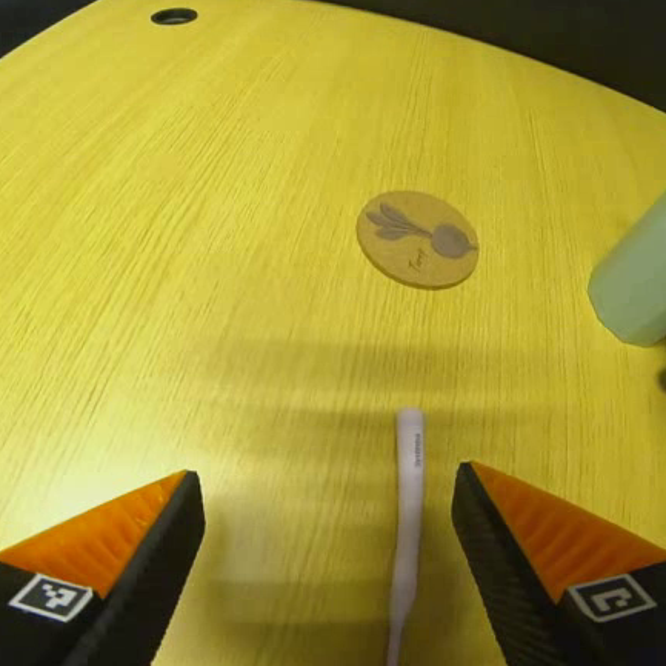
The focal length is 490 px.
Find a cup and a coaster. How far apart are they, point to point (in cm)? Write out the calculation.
Cup: at (659, 279), depth ≈ 23.9 cm
Coaster: at (419, 240), depth ≈ 28.1 cm
Gap across the image ≈ 14.0 cm
Depth gap = 28.1 − 23.9 = 4.2 cm
Straight-line distance = √(gap across the image² + depth gap²) = √(14.0² + 4.2²) = 14.6 cm
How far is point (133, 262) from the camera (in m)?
0.235
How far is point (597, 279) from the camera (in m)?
0.282
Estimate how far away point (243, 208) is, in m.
0.272
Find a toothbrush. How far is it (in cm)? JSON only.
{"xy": [405, 548], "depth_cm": 16.9}
